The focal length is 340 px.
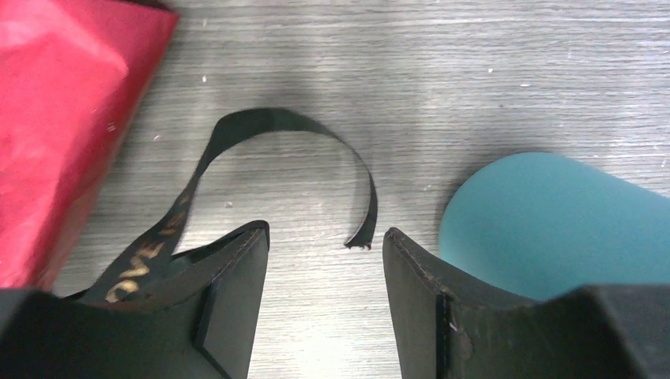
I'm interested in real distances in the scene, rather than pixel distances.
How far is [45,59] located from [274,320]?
7.46 inches

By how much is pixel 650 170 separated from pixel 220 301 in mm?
256

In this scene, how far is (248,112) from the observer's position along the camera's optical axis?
0.609 feet

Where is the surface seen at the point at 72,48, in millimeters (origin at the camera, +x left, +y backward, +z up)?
(115, -151, 65)

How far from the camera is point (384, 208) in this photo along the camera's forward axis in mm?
207

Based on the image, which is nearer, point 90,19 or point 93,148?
point 90,19

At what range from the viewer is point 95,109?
0.159 m

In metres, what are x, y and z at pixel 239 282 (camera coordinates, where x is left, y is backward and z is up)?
(0.028, -0.103, -0.027)

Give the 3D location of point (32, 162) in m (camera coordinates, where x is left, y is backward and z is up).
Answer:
(0.145, -0.164, 0.015)

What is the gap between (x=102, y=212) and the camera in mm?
201

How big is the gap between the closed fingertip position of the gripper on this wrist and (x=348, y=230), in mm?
63

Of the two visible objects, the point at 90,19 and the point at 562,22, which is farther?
the point at 562,22

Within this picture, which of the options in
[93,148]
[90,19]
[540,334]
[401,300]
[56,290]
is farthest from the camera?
[56,290]

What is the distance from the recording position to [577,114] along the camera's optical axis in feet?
0.631

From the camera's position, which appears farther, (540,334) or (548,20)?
(548,20)

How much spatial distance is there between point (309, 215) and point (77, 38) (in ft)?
0.461

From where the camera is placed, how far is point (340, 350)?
0.796 feet

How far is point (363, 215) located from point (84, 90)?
15.6 cm

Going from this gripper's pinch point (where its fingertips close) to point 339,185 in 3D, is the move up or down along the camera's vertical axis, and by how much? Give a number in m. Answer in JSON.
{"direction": "up", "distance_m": 0.023}

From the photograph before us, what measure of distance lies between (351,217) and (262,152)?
2.58 inches

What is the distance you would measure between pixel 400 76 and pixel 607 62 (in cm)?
11.3

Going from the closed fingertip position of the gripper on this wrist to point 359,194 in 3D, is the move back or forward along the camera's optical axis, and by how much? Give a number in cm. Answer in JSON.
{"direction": "forward", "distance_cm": 5.4}

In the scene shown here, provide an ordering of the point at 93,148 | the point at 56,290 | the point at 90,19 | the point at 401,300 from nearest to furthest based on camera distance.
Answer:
the point at 401,300 → the point at 90,19 → the point at 93,148 → the point at 56,290

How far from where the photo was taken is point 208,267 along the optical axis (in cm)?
9.7

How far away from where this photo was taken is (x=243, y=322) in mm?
108

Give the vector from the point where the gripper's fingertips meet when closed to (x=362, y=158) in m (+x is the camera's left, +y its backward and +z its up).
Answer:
(-0.021, -0.047, 0.038)

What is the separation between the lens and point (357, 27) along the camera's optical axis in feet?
0.568
